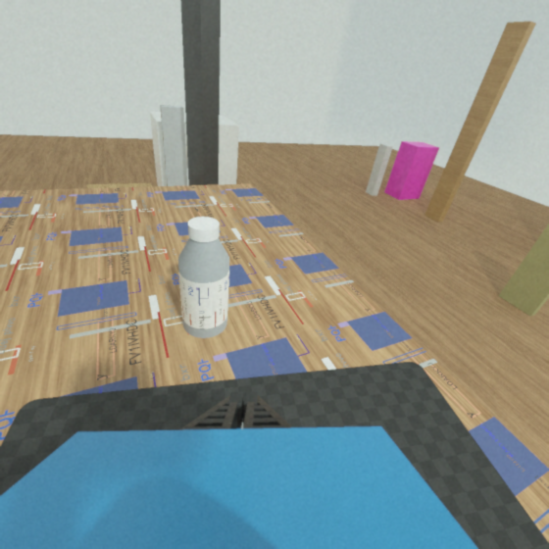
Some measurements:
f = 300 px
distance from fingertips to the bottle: 168 mm
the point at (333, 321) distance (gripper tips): 262 mm
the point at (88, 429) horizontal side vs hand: Left
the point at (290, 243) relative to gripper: Right: 62 mm, up: 131 mm, forward: 405 mm
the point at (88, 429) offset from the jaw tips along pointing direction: 99 mm
